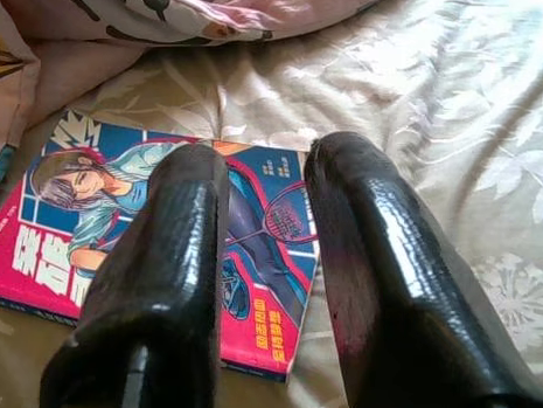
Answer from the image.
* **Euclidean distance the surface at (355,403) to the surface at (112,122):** 331 mm
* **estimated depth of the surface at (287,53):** 418 mm
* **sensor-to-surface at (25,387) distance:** 260 mm
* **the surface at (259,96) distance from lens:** 383 mm
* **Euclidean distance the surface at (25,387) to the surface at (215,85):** 260 mm
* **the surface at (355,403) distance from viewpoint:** 89 mm
